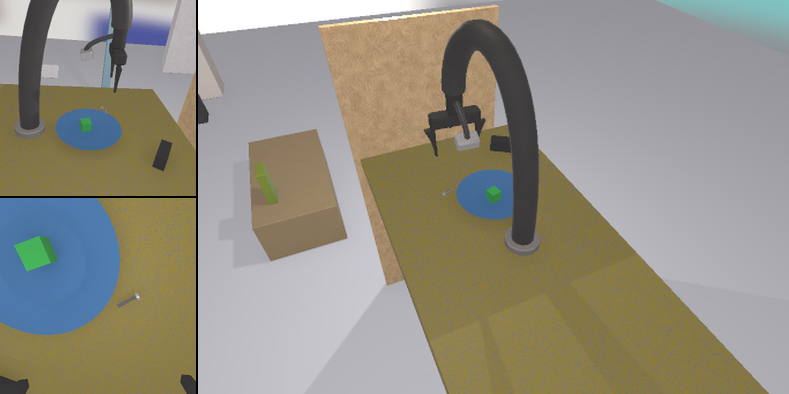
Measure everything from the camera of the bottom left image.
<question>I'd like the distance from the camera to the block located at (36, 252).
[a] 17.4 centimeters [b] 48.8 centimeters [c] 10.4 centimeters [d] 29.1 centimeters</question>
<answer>a</answer>
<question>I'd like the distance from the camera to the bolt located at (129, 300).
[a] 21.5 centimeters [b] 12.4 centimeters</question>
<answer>a</answer>
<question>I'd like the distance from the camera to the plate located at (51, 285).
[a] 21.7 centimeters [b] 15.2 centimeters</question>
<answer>a</answer>
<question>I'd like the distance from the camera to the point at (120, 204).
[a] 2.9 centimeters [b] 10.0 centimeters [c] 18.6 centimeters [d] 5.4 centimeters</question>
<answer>c</answer>
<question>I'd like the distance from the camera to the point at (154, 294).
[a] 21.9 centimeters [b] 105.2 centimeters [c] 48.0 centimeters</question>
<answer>a</answer>
